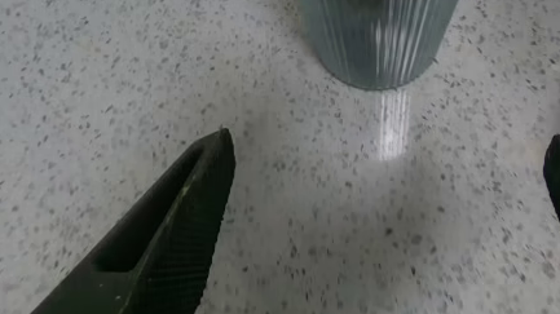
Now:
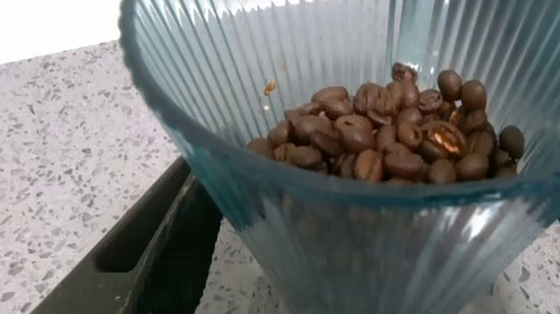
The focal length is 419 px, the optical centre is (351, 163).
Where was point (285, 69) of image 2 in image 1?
out of view
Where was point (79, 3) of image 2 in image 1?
out of view
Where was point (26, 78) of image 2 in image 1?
out of view
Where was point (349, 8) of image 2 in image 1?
out of view
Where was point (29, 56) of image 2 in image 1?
out of view
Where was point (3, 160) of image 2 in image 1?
out of view
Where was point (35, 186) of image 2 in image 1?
out of view
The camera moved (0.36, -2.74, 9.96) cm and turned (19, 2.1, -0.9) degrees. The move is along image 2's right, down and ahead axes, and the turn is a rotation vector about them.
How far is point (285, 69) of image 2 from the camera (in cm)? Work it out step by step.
In image 1: out of view, so can't triangulate
Estimated depth ≈ 12.9 cm
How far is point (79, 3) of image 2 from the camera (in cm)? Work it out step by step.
In image 1: out of view, so can't triangulate
Estimated depth ≈ 20.9 cm
